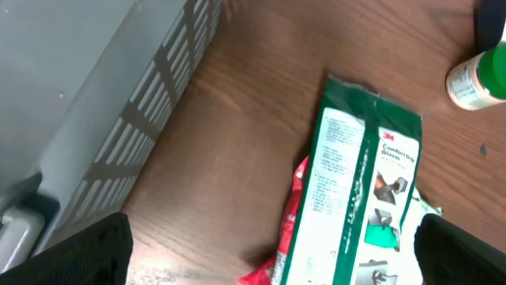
**Question:** To move the jar away from the middle of the image, do I slide it left or right? Return JSON.
**Answer:** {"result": "right"}

**Question:** In 'from the camera, the green package is on the ___ of the jar', which option is correct, left or right? Return JSON.
**Answer:** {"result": "left"}

**Question:** Sorting the green package and the jar by pixel row counted from the top, smallest first, which ends up first in the list: the jar or the green package? Return JSON.
**Answer:** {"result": "the jar"}

**Question:** Would pushing the green package toward the gripper mean moving it rightward in the camera's view? Return JSON.
**Answer:** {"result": "no"}

